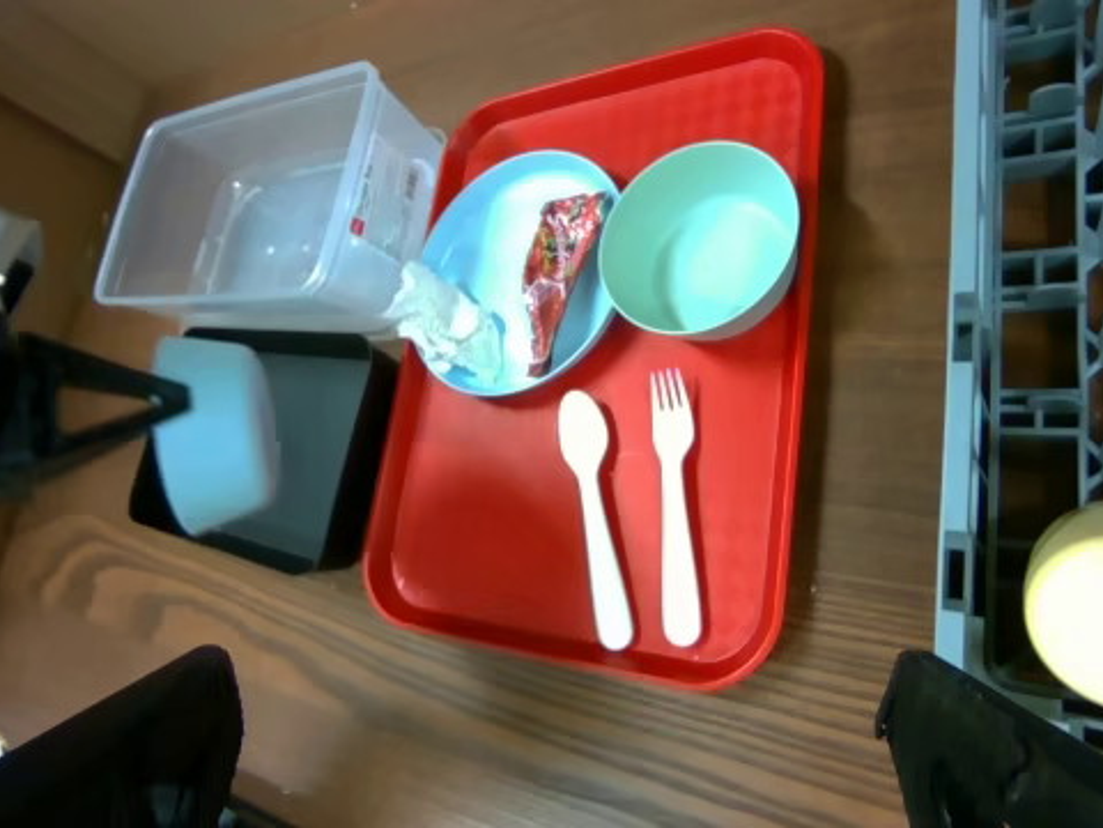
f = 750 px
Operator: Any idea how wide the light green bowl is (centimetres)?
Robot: 11.3 centimetres
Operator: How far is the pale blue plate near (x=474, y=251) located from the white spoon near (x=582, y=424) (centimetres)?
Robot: 18.2 centimetres
